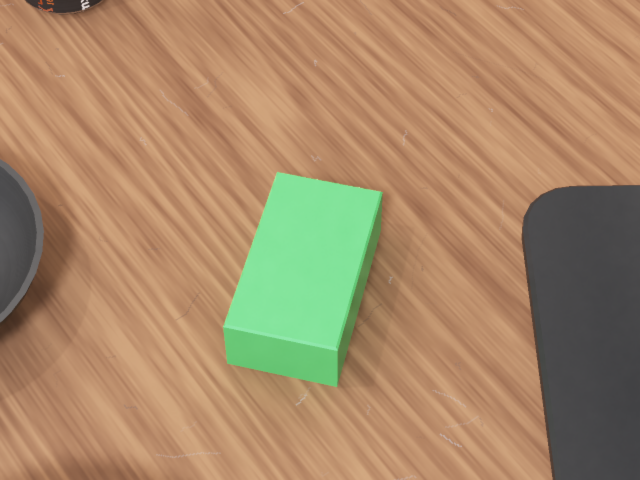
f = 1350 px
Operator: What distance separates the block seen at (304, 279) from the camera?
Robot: Somewhere near 57.1 centimeters.
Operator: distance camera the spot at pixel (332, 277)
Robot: It's about 57.2 centimeters away.
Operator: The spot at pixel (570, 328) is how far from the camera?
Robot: Close to 58.0 centimeters.
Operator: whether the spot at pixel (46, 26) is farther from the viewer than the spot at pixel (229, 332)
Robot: Yes
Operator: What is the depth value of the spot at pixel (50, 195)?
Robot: About 63.8 centimeters from the camera.
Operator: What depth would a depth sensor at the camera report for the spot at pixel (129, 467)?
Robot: Around 55.3 centimeters.
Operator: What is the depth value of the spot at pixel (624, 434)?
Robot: Depth: 55.0 centimeters.
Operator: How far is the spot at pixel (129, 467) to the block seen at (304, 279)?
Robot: roughly 10.6 centimeters
